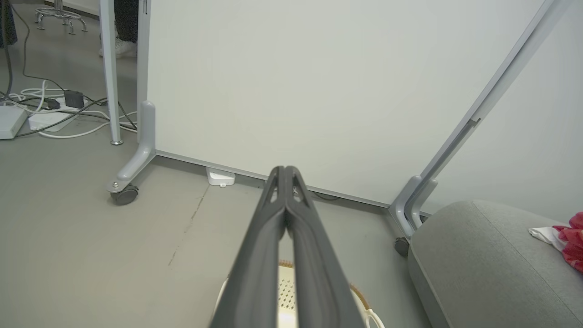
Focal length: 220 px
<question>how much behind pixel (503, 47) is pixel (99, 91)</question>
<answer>Roughly 578 mm farther from the camera.</answer>
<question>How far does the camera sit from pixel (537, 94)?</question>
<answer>That's 677 mm.</answer>
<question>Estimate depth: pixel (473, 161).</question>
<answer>Depth: 812 mm.</answer>
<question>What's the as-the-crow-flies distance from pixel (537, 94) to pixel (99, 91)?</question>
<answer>Approximately 1893 mm.</answer>
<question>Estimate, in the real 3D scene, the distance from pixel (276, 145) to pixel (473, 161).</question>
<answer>About 733 mm apart.</answer>
